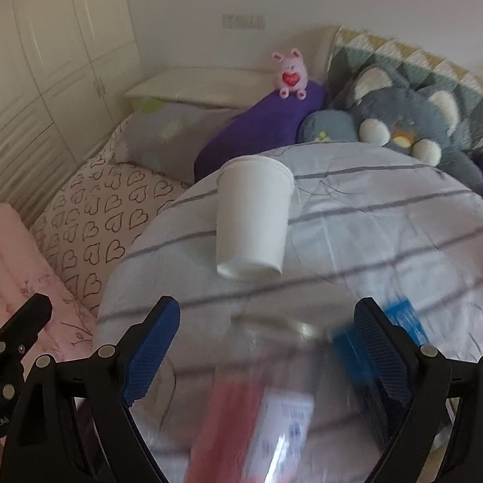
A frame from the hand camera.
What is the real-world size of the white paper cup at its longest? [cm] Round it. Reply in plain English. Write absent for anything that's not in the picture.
The true length of the white paper cup, not its pixel size, is 11 centimeters.
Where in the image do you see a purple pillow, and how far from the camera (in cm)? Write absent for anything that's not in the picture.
x=266, y=123, 63 centimeters
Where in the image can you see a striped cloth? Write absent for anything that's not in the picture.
x=392, y=216
